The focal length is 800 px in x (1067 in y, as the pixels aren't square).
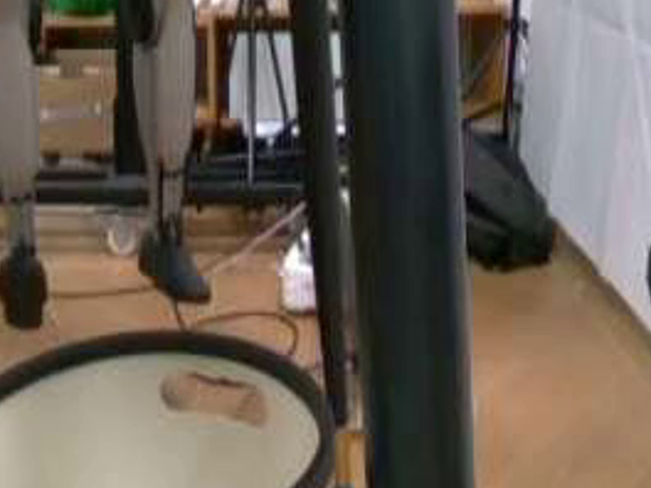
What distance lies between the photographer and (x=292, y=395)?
49.3 centimetres

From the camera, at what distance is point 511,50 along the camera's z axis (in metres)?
2.234

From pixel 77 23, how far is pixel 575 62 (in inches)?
51.60

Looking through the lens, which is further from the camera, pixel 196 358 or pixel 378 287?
pixel 196 358

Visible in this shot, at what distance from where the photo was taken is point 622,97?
1.607m

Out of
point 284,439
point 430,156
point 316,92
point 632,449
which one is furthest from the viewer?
point 632,449

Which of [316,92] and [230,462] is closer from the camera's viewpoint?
[230,462]

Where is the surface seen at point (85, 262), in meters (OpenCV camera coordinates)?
(-0.575, 0.031, 1.849)

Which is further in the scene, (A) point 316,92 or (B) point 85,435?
(A) point 316,92

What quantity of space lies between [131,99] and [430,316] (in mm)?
1572

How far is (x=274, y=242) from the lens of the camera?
198.3 cm

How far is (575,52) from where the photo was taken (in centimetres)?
182.5

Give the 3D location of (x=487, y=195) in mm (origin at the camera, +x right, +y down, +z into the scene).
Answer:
(373, -87, 1930)

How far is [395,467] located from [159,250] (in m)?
1.050

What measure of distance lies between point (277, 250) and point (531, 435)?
0.797 meters

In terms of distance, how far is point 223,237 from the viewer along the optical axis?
6.581ft

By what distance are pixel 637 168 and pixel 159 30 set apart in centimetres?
93.6

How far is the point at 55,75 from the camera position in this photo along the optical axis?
2.040 metres

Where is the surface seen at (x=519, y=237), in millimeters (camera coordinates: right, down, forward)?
(445, -13, 1925)

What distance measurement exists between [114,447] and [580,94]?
1484mm

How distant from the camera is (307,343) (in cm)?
158.0

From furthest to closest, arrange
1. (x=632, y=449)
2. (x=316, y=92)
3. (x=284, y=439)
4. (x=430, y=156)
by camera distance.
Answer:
(x=632, y=449) → (x=316, y=92) → (x=284, y=439) → (x=430, y=156)

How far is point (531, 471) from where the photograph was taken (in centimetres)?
124.1
